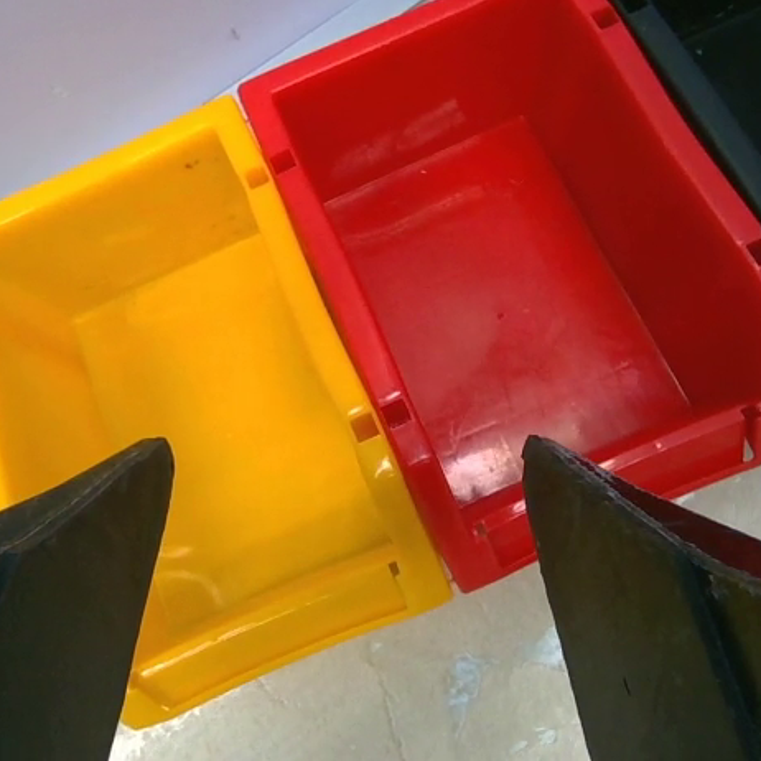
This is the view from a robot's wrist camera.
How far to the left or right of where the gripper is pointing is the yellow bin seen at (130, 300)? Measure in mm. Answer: Left by 96 mm.
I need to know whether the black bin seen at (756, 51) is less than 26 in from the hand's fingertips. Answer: Yes.
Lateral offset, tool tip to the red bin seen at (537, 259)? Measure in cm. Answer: Right by 7.8 cm.
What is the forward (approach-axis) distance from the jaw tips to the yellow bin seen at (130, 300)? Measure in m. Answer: ~0.127 m.
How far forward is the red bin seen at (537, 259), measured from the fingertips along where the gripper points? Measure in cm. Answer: ~12.6 cm.
